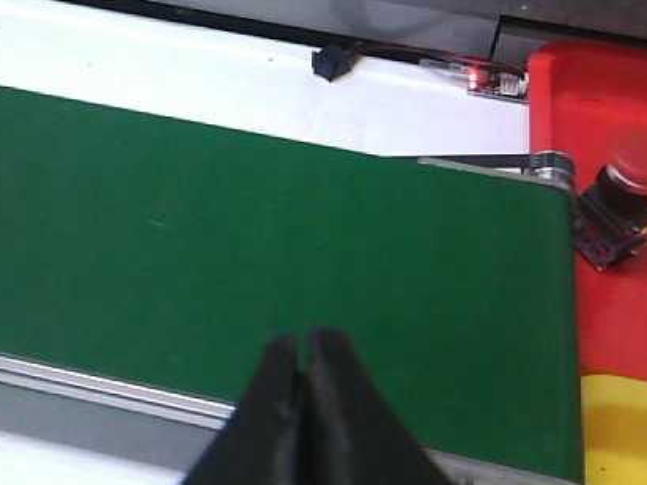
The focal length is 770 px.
From this vantage point, how far off is the surface at x=271, y=54?
Roughly 54.6 cm.
How far does the camera sit from the surface at x=170, y=37?
Close to 55.1 cm.
What's nearer the camera in this picture, the surface at x=510, y=115 or the surface at x=548, y=199?
The surface at x=548, y=199 is in front.
Which lies at a shorter distance from the camera: the surface at x=479, y=77 or the surface at x=104, y=276?
the surface at x=104, y=276
Give an estimate of the distance between the surface at x=548, y=199 and the surface at x=510, y=115.
approx 15.7 cm
Work out how far the surface at x=36, y=2 is from the camera's viewpoint.
56.5 cm.
